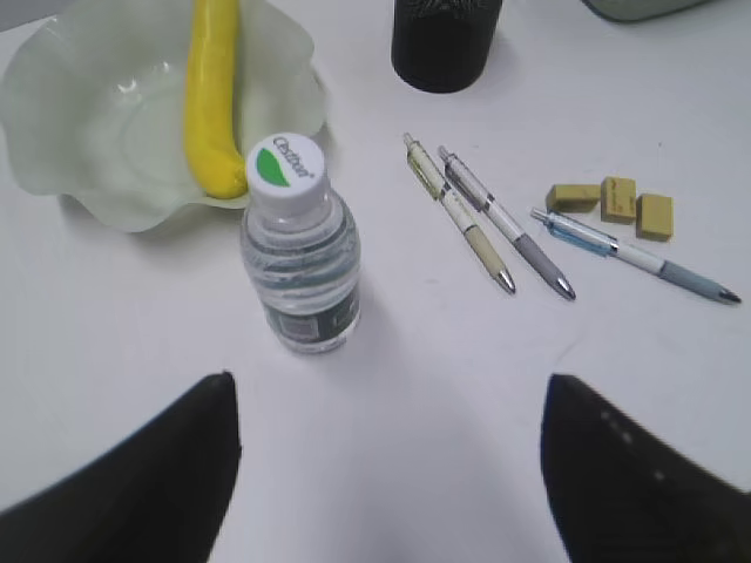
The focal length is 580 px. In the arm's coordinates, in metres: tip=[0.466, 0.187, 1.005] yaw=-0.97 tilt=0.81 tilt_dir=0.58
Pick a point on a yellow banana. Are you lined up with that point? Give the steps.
Yellow banana: pixel (215, 161)
Spot straight below the gripper: (369, 495)
Error right in the picture ≈ -0.104 m
Error up in the picture ≈ 0.197 m
Picture right, in the arm's axes = (cos(yaw), sin(yaw)) = (cos(-0.97), sin(-0.97)) = (0.565, -0.825)
Picture up, in the arm's axes = (-sin(yaw), cos(yaw)) = (0.825, 0.565)
Move = error right × picture right + error up × picture up = -0.104 × (0.565, -0.825) + 0.197 × (0.825, 0.565) = (0.104, 0.197) m
Target = tip + move = (0.466, 0.187) + (0.104, 0.197) = (0.570, 0.384) m
Distance to move = √(0.104² + 0.197²) = 0.223 m
Lined up (within 0.02 m)? 0.223 ≥ 0.02, so no
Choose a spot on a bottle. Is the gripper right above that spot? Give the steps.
Bottle: pixel (298, 237)
Spot straight below the gripper: (369, 495)
Error right in the picture ≈ -0.034 m
Error up in the picture ≈ 0.094 m
Picture right, in the arm's axes = (cos(yaw), sin(yaw)) = (cos(-0.97), sin(-0.97)) = (0.565, -0.825)
Picture up, in the arm's axes = (-sin(yaw), cos(yaw)) = (0.825, 0.565)
Move = error right × picture right + error up × picture up = -0.034 × (0.565, -0.825) + 0.094 × (0.825, 0.565) = (0.058, 0.081) m
Target = tip + move = (0.466, 0.187) + (0.058, 0.081) = (0.524, 0.268) m
Distance to move = √(0.058² + 0.081²) = 0.100 m
Lined up (within 0.02 m)? 0.100 ≥ 0.02, so no
